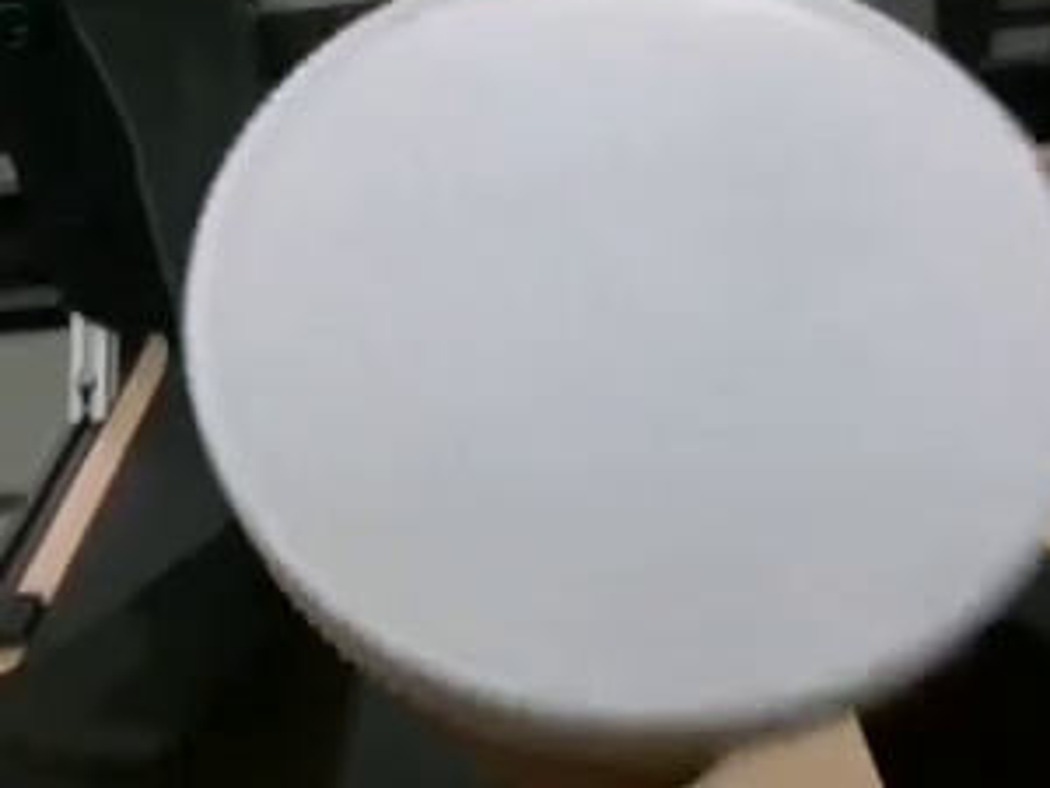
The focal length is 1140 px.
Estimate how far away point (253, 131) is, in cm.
6.5
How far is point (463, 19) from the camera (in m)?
0.068
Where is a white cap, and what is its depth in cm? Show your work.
Pixel: (652, 334)
Edges: (255, 538), (1034, 148)
Apparent size = √((1034 - 255)² + (538 - 148)²) = 871 px
Physical size ≈ 4.6 cm
Distance from the camera = focal length × physical size / apparent size = 1140 × 4.6 / 871 = 6.0 cm
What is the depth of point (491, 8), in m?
0.069
